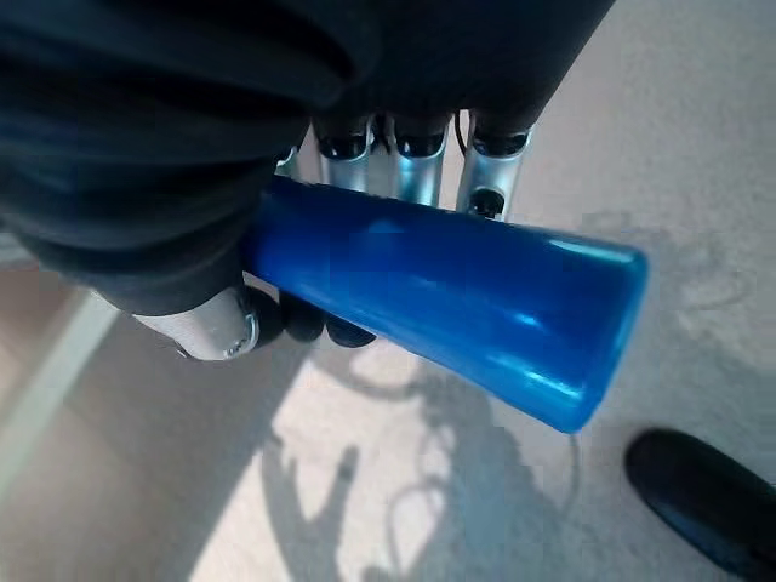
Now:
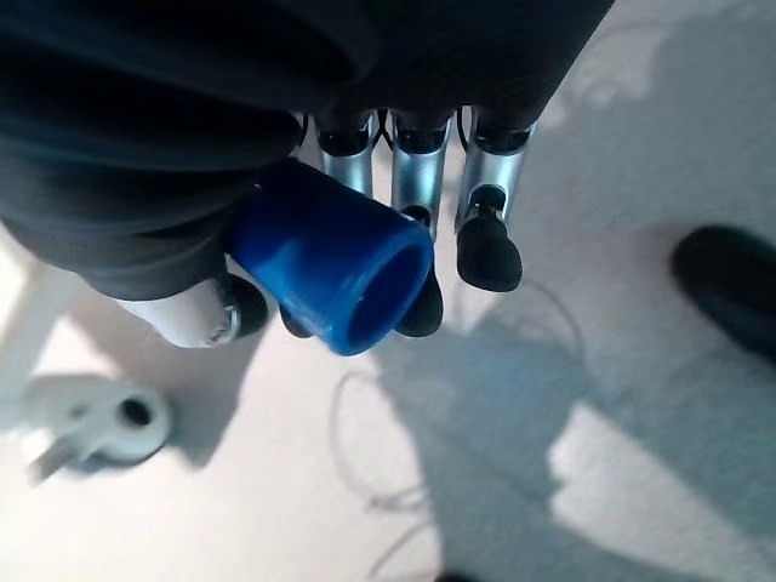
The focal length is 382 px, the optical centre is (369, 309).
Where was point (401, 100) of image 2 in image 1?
on the gripper
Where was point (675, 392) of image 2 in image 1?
out of view
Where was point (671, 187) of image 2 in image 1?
hidden
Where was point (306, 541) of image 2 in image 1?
out of view
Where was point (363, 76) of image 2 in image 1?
on the gripper
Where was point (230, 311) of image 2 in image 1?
on the gripper
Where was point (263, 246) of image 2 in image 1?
on the gripper
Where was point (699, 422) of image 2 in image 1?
out of view
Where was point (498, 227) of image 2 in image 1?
on the gripper
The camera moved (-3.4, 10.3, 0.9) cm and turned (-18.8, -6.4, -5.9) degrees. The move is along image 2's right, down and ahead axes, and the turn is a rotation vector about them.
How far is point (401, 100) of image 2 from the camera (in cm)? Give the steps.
Same point in image 1: it moves with the camera, so can't triangulate
Estimated depth ≈ 7.1 cm
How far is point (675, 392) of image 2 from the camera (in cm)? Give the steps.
Same point in image 1: out of view, so can't triangulate
Estimated depth ≈ 32.0 cm
